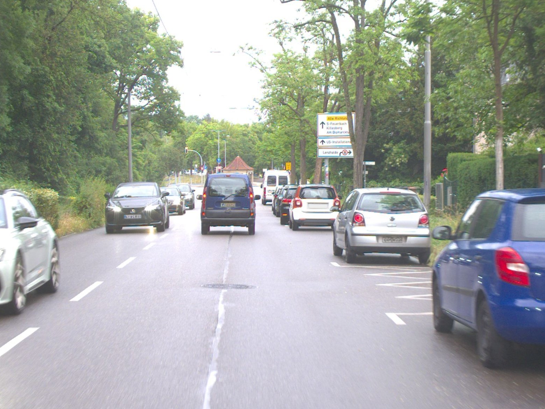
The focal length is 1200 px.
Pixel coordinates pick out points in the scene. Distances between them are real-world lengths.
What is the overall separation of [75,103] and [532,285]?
196 ft

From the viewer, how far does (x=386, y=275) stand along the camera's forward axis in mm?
20232

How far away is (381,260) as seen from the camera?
23.6m

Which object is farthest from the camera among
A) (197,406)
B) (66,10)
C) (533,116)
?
(66,10)

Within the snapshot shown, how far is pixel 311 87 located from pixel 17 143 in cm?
2285

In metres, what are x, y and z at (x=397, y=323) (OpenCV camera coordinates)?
(1.37, 1.30, 13.30)

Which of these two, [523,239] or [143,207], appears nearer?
[523,239]

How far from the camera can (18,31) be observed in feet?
188

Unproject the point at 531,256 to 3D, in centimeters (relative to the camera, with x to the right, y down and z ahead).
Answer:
(205, 41, 954)

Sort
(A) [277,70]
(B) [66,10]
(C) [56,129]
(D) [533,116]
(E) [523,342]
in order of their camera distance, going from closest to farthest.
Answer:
(E) [523,342] < (D) [533,116] < (B) [66,10] < (C) [56,129] < (A) [277,70]

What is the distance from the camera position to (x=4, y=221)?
48.8 feet

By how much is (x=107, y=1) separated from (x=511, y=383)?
61.0 metres

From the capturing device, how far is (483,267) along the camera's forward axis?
34.1ft

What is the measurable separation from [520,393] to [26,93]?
179 ft

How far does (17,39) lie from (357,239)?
40.3m

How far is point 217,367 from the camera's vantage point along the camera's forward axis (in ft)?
32.5

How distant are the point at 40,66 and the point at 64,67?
21.8 feet

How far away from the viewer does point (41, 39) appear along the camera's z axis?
5905cm

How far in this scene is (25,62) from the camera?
58.1m

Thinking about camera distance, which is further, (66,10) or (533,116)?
(66,10)

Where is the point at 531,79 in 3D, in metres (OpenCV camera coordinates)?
(8.62, -4.14, 40.18)

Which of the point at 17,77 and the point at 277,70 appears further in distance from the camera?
the point at 277,70

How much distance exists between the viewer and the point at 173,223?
38.8 meters
